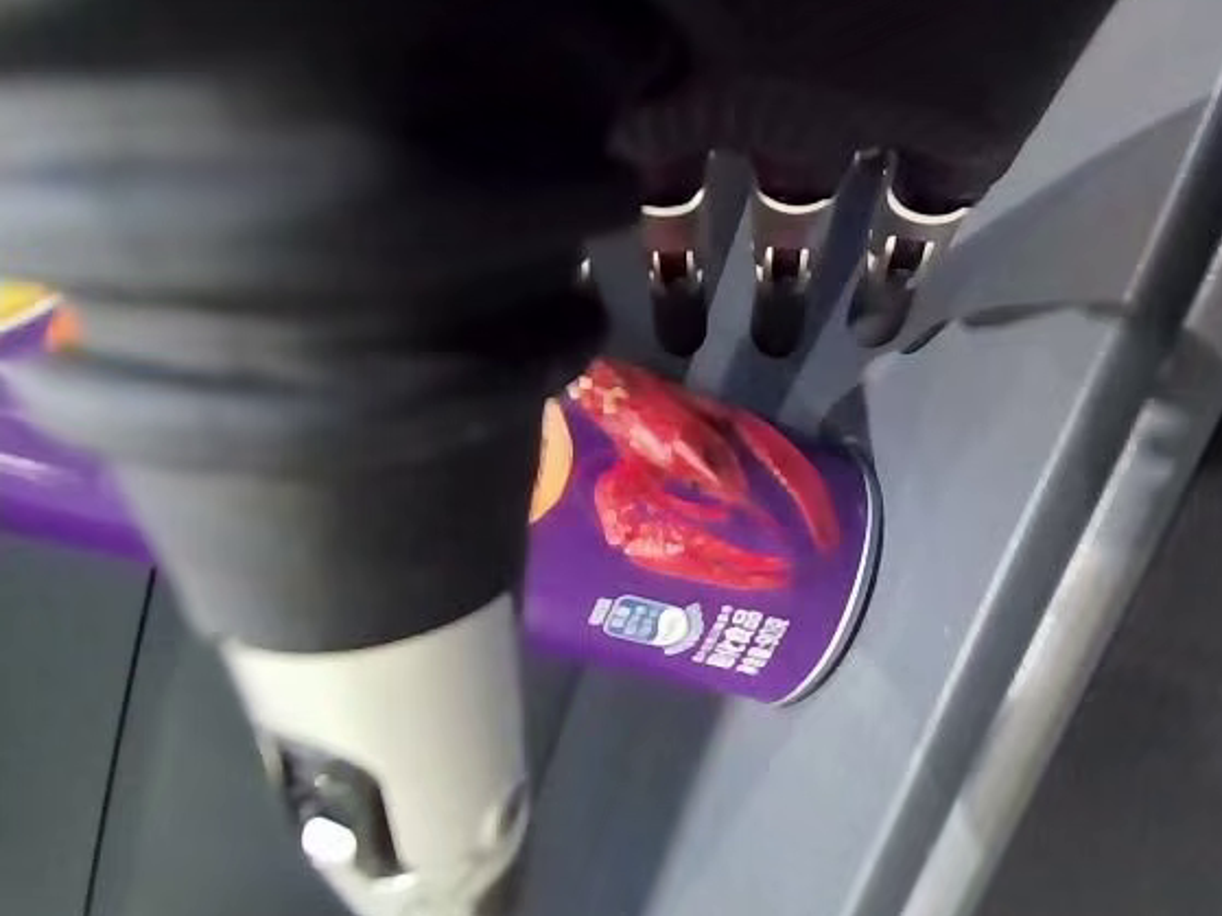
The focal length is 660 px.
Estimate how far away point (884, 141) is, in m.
0.08
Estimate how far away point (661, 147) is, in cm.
7.6
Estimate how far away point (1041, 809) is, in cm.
13.1
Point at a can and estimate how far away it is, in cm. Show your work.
Location: (707, 543)
Edge pixels: (665, 679), (729, 407)
Apparent size = √((729 - 665)² + (679 - 407)²) = 279 px
Physical size ≈ 7.2 cm
Depth = focal length · physical size / apparent size = 660 · 7.2 / 279 = 17.0 cm
